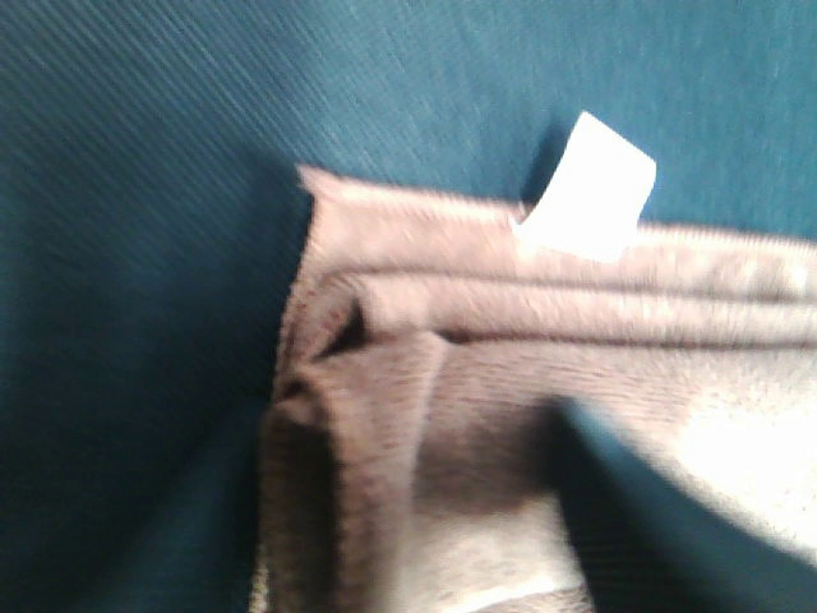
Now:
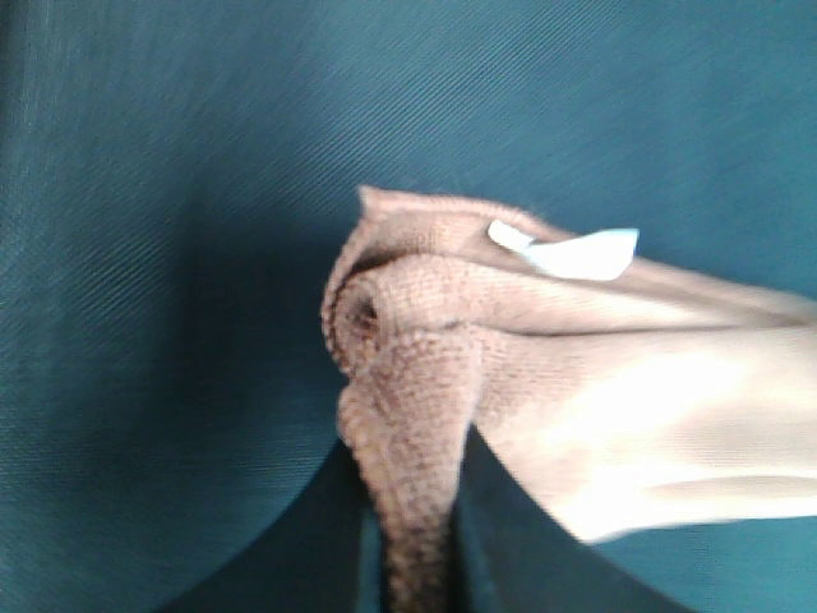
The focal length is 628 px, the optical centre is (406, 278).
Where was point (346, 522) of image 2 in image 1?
on the gripper
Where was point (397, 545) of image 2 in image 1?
moved
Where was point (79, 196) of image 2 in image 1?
out of view
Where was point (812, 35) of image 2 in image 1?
out of view
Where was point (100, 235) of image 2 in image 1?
out of view
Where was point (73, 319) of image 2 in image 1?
out of view
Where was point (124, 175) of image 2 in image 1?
out of view
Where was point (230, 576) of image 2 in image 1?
on the gripper
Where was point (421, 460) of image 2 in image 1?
moved
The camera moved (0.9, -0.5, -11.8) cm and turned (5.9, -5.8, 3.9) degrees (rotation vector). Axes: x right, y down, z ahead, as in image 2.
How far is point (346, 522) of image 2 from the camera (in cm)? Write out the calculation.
Same point in image 1: it moves with the camera, so can't triangulate
Depth by eye ≈ 7.6 cm
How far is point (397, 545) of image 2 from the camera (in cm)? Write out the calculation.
Same point in image 1: it moved, so can't triangulate
Depth by eye ≈ 8.7 cm
